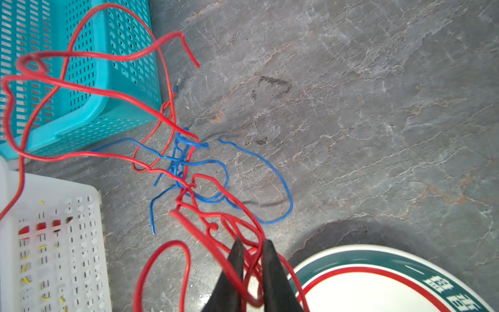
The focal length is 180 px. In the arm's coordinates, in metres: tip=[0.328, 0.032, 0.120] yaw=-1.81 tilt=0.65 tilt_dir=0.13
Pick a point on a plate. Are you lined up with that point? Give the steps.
Plate: pixel (352, 277)
Going straight down, the gripper lands at: (250, 250)
Error right in the image ~ 0.072 m
Error up in the image ~ -0.054 m
Image right, in the arm's axes = (cos(yaw), sin(yaw)) = (cos(-1.81), sin(-1.81)) = (-0.237, -0.972)
Image up, in the arm's axes = (-sin(yaw), cos(yaw)) = (0.972, -0.237)
Move = error right * image right + error up * image up = 0.072 * (-0.237, -0.972) + (-0.054) * (0.972, -0.237) = (-0.070, -0.057) m
Goal = tip + move = (0.328, 0.032) + (-0.070, -0.057) = (0.258, -0.025) m
Distance to move = sqrt((-0.070)**2 + (-0.057)**2) = 0.090 m
Lined up (within 0.02 m)? 0.090 >= 0.02, so no
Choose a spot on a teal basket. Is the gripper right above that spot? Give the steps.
Teal basket: pixel (78, 118)
Going straight down, the gripper lands at: (250, 250)
Error right in the image ~ -0.146 m
Error up in the image ~ 0.082 m
Image right, in the arm's axes = (cos(yaw), sin(yaw)) = (cos(-1.81), sin(-1.81)) = (-0.237, -0.972)
Image up, in the arm's axes = (-sin(yaw), cos(yaw)) = (0.972, -0.237)
Move = error right * image right + error up * image up = -0.146 * (-0.237, -0.972) + 0.082 * (0.972, -0.237) = (0.114, 0.122) m
Goal = tip + move = (0.328, 0.032) + (0.114, 0.122) = (0.442, 0.154) m
Distance to move = sqrt(0.114**2 + 0.122**2) = 0.167 m
Lined up (within 0.02 m)? 0.167 >= 0.02, so no
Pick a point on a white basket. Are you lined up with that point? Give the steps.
White basket: pixel (56, 256)
Going straight down, the gripper lands at: (250, 250)
Error right in the image ~ -0.220 m
Error up in the image ~ -0.038 m
Image right, in the arm's axes = (cos(yaw), sin(yaw)) = (cos(-1.81), sin(-1.81)) = (-0.237, -0.972)
Image up, in the arm's axes = (-sin(yaw), cos(yaw)) = (0.972, -0.237)
Move = error right * image right + error up * image up = -0.220 * (-0.237, -0.972) + (-0.038) * (0.972, -0.237) = (0.015, 0.223) m
Goal = tip + move = (0.328, 0.032) + (0.015, 0.223) = (0.343, 0.255) m
Distance to move = sqrt(0.015**2 + 0.223**2) = 0.224 m
Lined up (within 0.02 m)? 0.224 >= 0.02, so no
